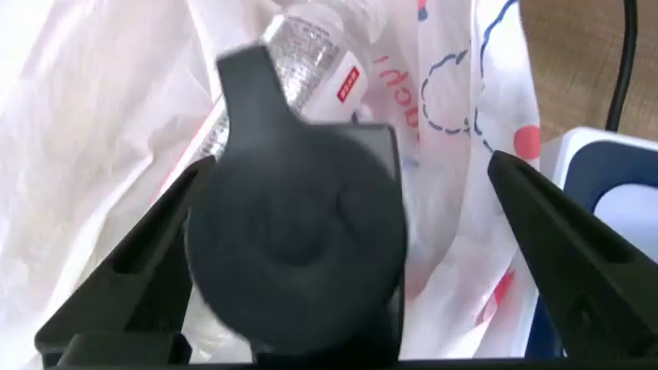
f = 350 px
I'd like to know the distance between point (627, 104) and point (632, 105). (Unit: centimeters)
Answer:
Approx. 0.2 centimetres
Let me know the depth of point (598, 85). (Unit: centimeters)
Answer:
Approx. 17.1 centimetres
What's the distance to point (650, 28) from the camera position? (Unit: centimeters)
Answer:
Approx. 17.8 centimetres
